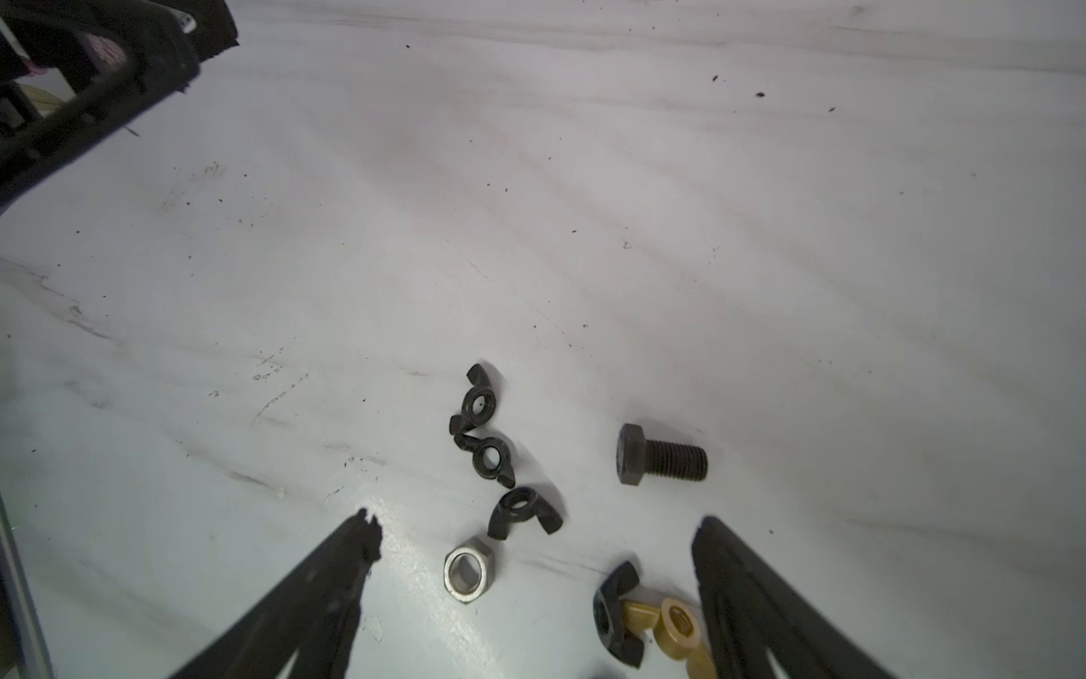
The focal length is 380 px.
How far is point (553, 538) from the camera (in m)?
0.197
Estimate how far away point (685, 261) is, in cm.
21.9
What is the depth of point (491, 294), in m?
0.239
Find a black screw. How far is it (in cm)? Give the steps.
Position in the image: (642, 456)
Edges: (616, 454), (705, 454)
Span in the image = 705 - 616 = 89 px
True span ≈ 4.3 cm
Depth = focal length * true span / span in the image = 380 * 4.3 / 89 = 18.4 cm
